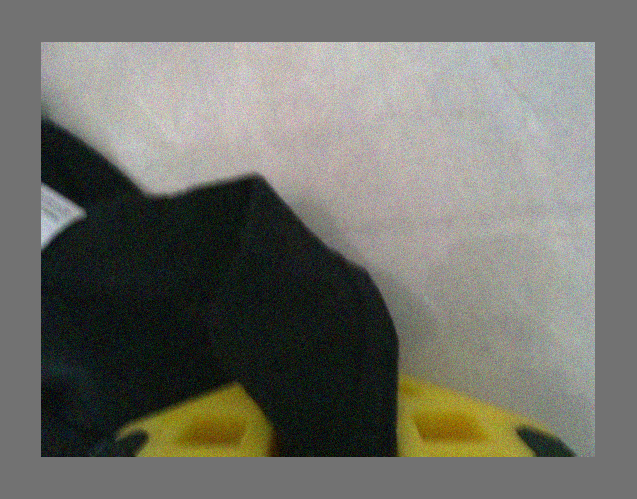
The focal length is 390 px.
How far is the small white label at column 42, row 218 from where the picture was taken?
4.8 inches
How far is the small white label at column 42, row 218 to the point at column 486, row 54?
5.4 inches
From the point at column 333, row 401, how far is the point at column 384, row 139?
2.7 inches
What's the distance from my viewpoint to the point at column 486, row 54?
3.7 inches
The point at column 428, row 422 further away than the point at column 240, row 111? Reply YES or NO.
NO
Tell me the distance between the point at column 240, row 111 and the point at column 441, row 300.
3.2 inches
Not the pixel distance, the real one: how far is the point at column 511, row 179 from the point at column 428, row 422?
2.3 inches
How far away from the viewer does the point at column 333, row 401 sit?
2.7 inches
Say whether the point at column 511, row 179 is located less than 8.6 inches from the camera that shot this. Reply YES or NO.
YES
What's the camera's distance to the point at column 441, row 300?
3.7 inches
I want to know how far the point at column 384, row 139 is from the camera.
4.1 inches
